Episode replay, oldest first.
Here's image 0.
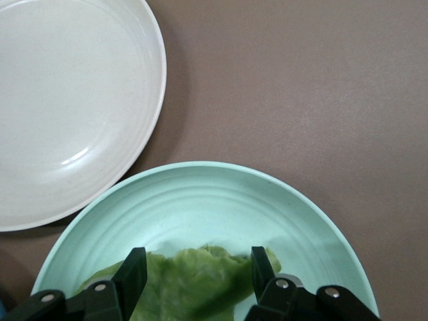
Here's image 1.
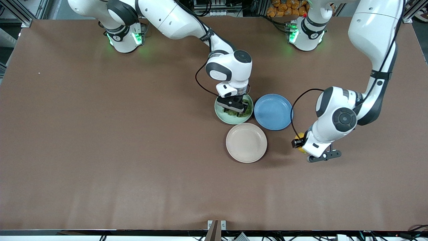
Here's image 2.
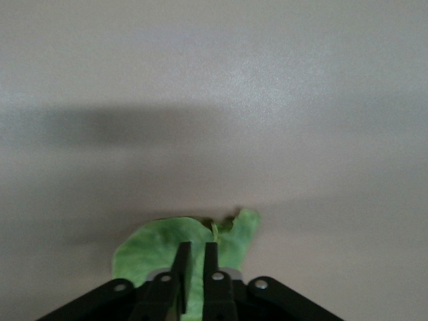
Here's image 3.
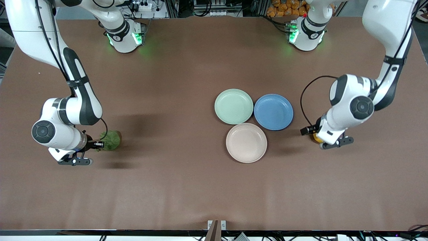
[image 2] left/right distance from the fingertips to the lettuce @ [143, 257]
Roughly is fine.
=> Estimate: 5 centimeters left.
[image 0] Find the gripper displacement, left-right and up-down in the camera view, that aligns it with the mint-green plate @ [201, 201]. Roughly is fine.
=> Approximately 0 centimeters right and 4 centimeters up.
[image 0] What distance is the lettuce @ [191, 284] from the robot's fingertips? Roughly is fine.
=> 2 centimeters away.
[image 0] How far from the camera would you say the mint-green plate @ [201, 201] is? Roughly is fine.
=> I'd estimate 16 centimeters.
